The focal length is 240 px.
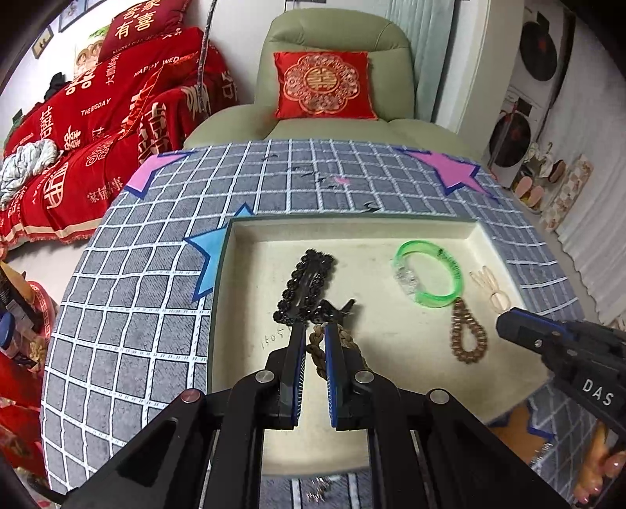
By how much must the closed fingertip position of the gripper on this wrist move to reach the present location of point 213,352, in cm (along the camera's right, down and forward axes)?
(-6.9, 2.3, 1.5)

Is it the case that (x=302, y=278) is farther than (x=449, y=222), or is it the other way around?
(x=449, y=222)

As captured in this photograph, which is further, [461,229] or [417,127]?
[417,127]

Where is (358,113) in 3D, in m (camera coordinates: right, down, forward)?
(0.175, -0.628, 0.827)

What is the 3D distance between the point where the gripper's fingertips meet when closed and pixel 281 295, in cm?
7.7

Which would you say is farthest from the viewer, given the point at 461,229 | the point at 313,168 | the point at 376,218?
the point at 313,168

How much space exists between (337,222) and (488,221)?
10.72 inches

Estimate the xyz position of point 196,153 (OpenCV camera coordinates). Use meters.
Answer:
(-0.230, -0.221, 0.388)

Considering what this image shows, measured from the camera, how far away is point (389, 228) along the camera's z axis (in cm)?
25.2

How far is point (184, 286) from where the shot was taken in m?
0.210

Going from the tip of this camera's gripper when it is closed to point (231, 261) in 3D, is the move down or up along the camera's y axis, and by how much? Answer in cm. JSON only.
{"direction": "up", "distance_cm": 4.1}

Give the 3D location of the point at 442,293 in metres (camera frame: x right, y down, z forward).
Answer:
(0.128, 0.025, 0.221)

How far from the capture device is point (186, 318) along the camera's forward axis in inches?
7.47

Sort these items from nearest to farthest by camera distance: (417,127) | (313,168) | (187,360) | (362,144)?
(187,360), (313,168), (362,144), (417,127)

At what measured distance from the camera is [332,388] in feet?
0.253

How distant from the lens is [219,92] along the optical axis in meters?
1.024

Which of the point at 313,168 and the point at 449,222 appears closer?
the point at 449,222

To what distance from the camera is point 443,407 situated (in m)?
0.060

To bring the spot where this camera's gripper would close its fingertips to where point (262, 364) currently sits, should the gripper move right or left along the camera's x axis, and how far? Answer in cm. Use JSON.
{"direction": "left", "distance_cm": 4.0}

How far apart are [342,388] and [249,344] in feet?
0.401

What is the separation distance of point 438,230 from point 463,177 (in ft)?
0.828

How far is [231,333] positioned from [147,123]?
2.870 ft

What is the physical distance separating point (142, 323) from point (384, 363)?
21.9 centimetres

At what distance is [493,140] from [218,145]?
165.8 centimetres

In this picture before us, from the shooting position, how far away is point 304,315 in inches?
7.52

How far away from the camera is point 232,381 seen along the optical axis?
158mm

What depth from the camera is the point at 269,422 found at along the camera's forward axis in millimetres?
67
